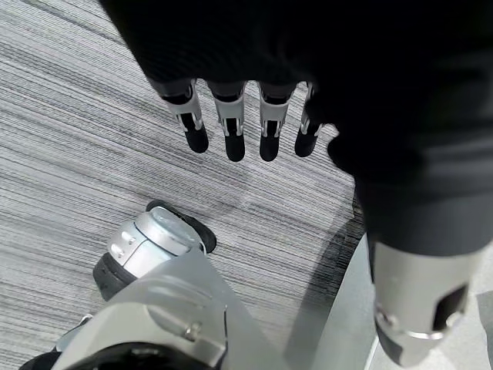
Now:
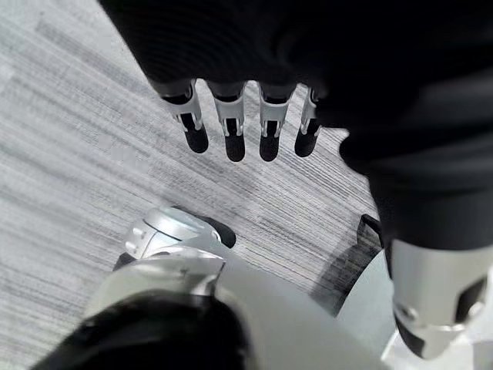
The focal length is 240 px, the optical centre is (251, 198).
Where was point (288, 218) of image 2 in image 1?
[277, 200]
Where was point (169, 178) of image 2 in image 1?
[148, 176]
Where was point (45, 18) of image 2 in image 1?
[4, 35]
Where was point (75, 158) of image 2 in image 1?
[51, 167]
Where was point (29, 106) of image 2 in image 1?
[1, 123]
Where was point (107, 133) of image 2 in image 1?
[79, 139]
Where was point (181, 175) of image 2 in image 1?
[160, 171]
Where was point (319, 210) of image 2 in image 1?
[309, 188]
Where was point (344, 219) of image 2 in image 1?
[337, 193]
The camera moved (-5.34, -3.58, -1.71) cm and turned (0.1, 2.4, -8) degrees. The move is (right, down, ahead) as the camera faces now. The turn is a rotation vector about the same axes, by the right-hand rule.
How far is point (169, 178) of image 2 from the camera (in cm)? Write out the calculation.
Match in image 1: (148, 176)
Lens distortion: small
Corrected for the turn = (148, 176) rotated by (-0.1, -2.4, 8) degrees = (140, 161)
Parallax in x = 140 − 169 = -29 px
Pixels from centre = 140 − 251 = -111 px
Depth = (focal length × move right − pixels from centre × move ahead) ÷ parallax = (240 × (-5.34) − (-111) × (-1.71)) ÷ (-29) = (-1281.6 − 189.81) ÷ (-29) = -1471.41 ÷ (-29) = 50.7 cm
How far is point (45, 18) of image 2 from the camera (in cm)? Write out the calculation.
Match in image 1: (4, 35)
Lens distortion: too large to triangulate
Estimated depth ≈ 44.2 cm
